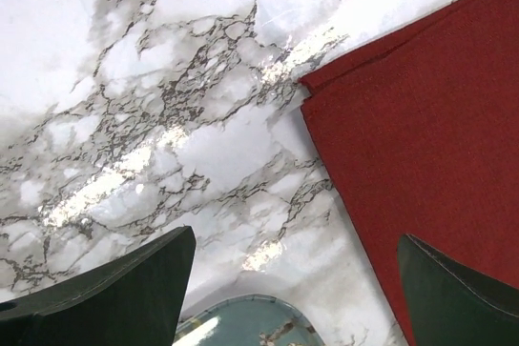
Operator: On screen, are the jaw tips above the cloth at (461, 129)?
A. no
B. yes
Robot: A.
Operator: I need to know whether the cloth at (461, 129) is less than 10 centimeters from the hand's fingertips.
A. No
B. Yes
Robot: A.
